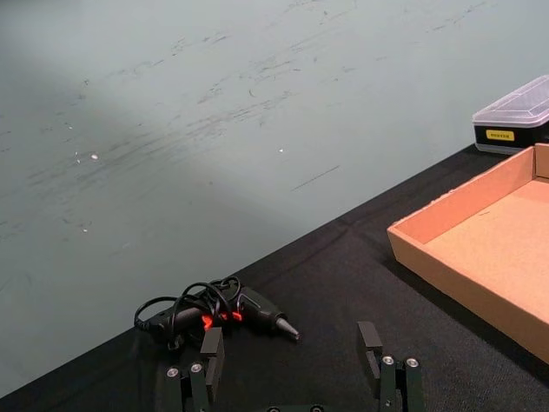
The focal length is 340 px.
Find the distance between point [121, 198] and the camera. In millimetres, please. 618 millimetres
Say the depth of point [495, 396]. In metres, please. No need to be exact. 0.20 metres
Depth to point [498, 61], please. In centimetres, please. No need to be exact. 77 centimetres
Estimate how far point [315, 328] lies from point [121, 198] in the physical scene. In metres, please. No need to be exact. 0.46 metres
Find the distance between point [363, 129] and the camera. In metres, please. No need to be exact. 0.72 metres
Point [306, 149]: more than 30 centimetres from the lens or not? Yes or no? Yes
